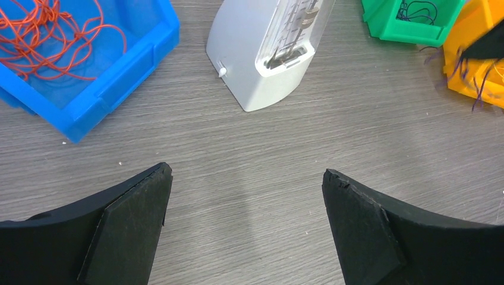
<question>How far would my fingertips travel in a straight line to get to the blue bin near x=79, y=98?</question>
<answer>16.4cm</answer>
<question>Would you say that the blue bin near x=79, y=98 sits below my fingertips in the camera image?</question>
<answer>no</answer>
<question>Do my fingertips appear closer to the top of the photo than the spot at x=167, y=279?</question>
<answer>yes</answer>
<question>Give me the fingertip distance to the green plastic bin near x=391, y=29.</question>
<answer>36.2cm</answer>
